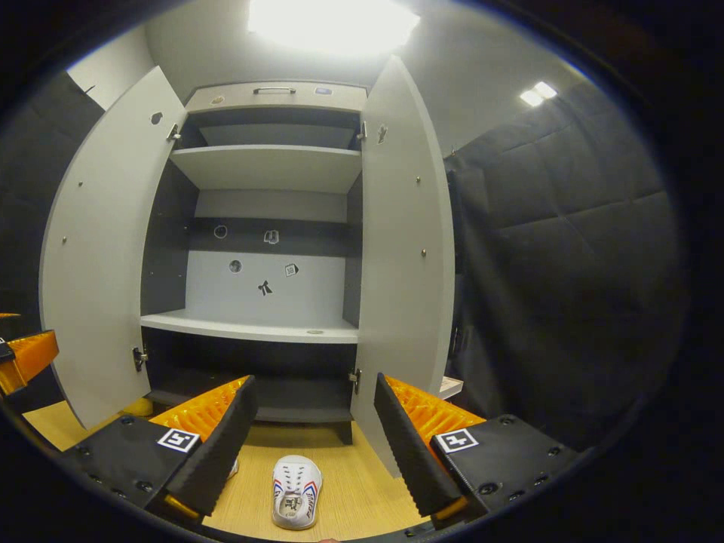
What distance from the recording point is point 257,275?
649mm

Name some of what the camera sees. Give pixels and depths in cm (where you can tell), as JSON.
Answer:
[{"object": "tall grey two-door shoe cabinet", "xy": [268, 302], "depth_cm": 65.3}, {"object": "pale wooden floor", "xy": [354, 490]}]

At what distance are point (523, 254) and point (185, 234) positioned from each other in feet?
3.679

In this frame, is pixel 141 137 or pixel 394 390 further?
pixel 141 137

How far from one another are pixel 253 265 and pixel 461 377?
3.604ft

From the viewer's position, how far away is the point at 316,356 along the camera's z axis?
25.58 inches

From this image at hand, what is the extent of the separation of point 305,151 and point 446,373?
1.250 meters

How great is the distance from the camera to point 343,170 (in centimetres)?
57.9

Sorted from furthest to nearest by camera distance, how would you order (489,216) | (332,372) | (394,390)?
(489,216) > (332,372) > (394,390)

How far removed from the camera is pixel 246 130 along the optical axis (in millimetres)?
522

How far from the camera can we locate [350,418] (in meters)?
0.401

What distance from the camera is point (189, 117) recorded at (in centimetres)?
38.0

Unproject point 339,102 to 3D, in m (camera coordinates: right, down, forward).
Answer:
(-0.030, -0.503, 0.481)

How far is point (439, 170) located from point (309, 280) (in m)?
0.544

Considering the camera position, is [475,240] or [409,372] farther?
[475,240]

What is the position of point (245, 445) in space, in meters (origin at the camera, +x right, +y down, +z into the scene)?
(-0.231, 0.438, 0.348)

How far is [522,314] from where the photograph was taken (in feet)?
2.467

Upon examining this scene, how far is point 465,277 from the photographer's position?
3.595ft
